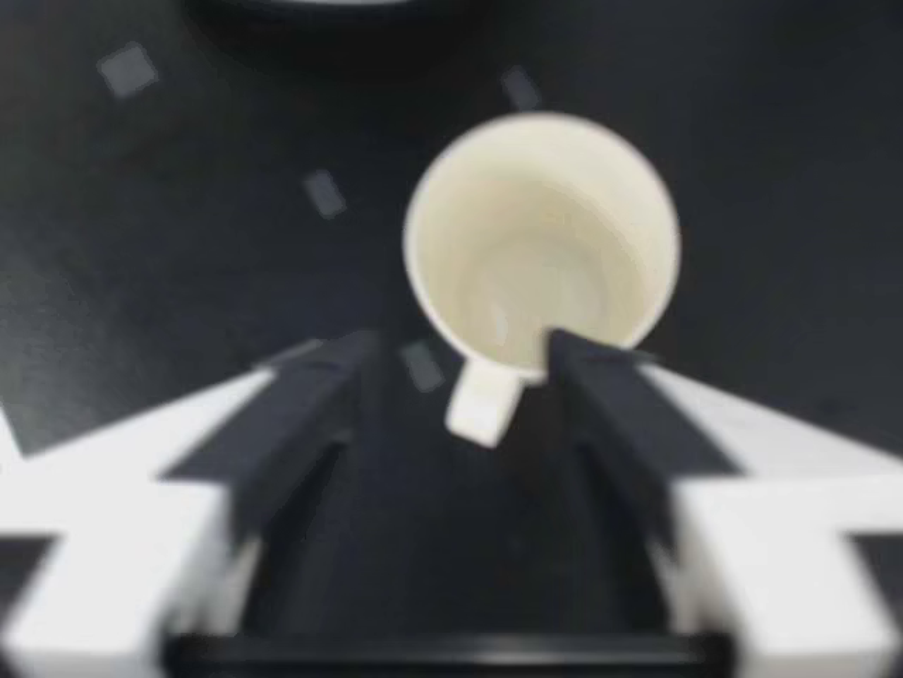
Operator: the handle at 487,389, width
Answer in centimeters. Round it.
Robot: 2
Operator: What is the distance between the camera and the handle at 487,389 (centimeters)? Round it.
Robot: 27
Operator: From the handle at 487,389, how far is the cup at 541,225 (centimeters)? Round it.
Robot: 10
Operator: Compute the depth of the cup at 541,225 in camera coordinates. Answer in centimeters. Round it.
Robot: 34
